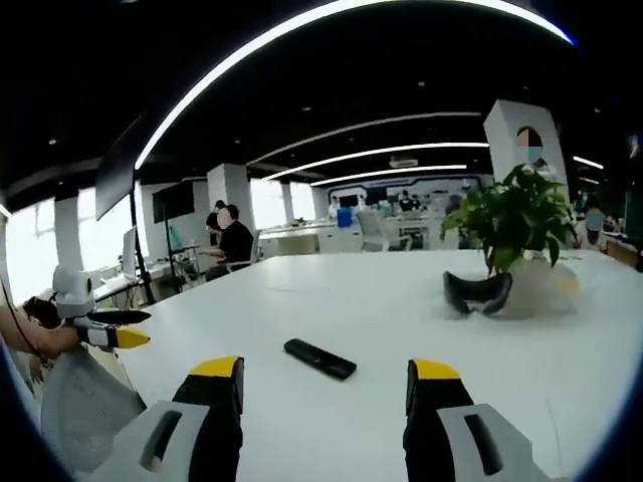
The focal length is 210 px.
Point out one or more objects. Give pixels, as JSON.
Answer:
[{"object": "potted plant", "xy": [516, 216]}]

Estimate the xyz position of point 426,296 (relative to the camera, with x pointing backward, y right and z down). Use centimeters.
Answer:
(-51.5, 27.9, 10.6)

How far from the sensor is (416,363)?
3.73 inches

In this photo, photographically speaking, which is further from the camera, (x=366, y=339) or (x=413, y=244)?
(x=413, y=244)

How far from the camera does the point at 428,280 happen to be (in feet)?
2.053

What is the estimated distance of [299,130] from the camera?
3.010 meters

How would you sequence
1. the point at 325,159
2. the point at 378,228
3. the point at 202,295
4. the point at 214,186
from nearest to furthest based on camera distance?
the point at 202,295 → the point at 378,228 → the point at 214,186 → the point at 325,159

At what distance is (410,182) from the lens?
4.886 metres

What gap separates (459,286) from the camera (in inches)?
15.85

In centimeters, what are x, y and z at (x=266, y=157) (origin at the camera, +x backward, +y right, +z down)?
(-404.3, -118.2, -213.3)

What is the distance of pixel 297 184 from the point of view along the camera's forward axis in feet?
17.146

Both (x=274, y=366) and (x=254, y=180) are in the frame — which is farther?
(x=254, y=180)

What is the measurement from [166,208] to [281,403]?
203.4 centimetres

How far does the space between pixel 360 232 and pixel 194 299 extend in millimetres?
2244

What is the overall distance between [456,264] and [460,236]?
7.092 feet

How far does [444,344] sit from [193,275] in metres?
2.494

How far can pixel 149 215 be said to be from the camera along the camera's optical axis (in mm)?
3030

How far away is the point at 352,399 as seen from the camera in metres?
0.241
